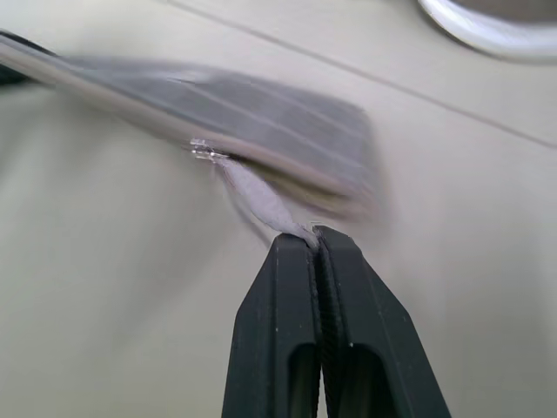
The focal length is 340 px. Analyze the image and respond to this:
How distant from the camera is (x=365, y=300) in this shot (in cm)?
6.4

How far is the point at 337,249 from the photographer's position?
0.253 ft

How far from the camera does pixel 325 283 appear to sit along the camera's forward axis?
70 mm

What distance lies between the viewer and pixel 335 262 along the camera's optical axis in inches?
2.86

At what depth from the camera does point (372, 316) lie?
6.2cm

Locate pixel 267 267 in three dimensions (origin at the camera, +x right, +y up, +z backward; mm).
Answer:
(-1, -12, -73)

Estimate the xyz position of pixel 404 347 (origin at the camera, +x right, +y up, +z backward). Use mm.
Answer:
(22, -24, -59)

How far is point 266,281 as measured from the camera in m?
0.069

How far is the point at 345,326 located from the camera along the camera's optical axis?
0.060 metres

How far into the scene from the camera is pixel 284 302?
6.3 cm

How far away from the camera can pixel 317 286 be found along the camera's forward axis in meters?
0.074
